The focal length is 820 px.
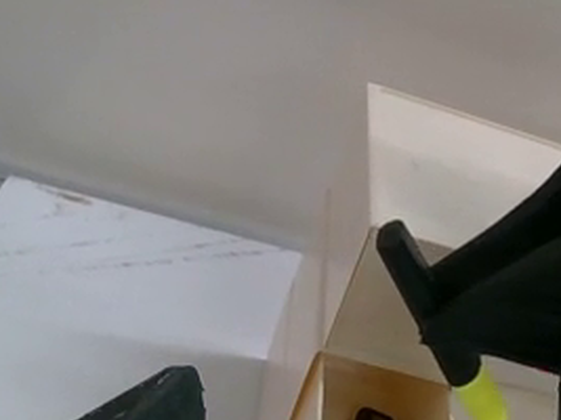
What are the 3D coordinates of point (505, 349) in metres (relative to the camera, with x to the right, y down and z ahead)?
(0.091, 0.056, 0.322)

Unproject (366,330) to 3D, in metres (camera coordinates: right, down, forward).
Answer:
(0.044, 0.061, 0.412)

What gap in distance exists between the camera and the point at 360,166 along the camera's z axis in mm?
457

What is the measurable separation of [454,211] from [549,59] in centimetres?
33.9

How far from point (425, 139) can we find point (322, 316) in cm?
12.1

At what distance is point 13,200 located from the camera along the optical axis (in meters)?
0.730

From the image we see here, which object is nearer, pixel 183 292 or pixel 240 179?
pixel 183 292

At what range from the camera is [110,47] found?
725 millimetres

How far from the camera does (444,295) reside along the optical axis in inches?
13.24

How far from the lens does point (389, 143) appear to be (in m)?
0.460

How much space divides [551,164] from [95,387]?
338 millimetres

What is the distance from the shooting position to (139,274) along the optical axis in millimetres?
690

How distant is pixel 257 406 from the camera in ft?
1.957

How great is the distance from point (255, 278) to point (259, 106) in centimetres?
15.0

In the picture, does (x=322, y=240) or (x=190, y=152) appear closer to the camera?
(x=322, y=240)

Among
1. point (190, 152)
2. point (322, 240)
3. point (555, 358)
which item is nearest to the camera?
point (555, 358)

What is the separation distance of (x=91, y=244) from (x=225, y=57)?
19.1 cm

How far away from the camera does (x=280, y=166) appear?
2.518ft

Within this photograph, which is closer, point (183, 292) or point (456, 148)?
point (456, 148)

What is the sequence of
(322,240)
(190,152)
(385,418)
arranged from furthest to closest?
(190,152)
(322,240)
(385,418)

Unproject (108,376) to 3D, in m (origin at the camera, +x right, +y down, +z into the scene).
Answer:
(-0.118, 0.117, 0.585)

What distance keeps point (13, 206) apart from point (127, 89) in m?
0.136

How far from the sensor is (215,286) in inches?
27.64
